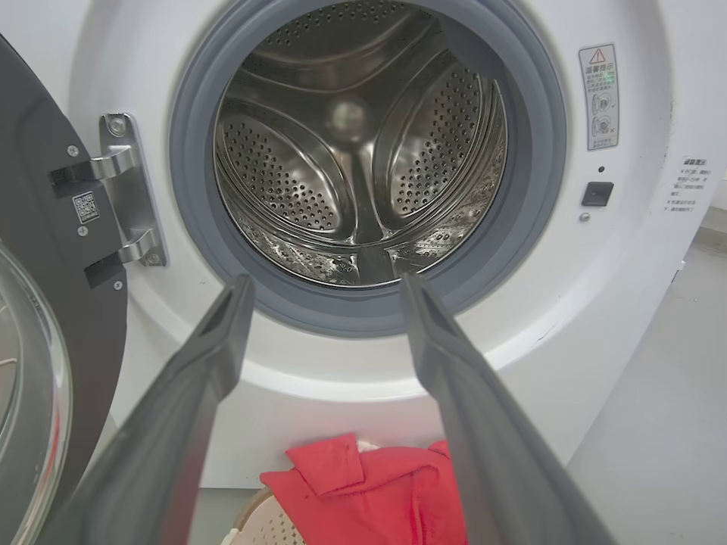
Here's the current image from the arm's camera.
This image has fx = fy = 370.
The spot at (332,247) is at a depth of 79 cm.
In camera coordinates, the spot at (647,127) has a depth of 31 cm.
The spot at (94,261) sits 28 cm from the camera.
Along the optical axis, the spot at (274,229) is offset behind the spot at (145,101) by 48 cm.
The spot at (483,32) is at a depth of 27 cm.
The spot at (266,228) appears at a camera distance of 76 cm.
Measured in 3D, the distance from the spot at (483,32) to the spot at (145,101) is 27 cm.
